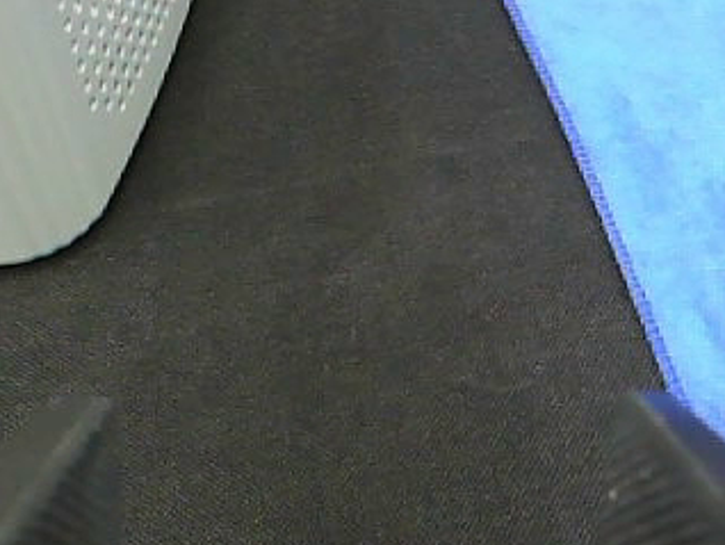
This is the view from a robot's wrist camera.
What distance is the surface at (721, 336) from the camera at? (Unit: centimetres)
42.2 centimeters
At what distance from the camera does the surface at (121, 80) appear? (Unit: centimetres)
45.5 centimeters
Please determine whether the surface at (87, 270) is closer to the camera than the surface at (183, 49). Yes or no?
yes
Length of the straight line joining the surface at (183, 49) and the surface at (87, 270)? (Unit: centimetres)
13.1 centimeters
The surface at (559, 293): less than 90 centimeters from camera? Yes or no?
yes
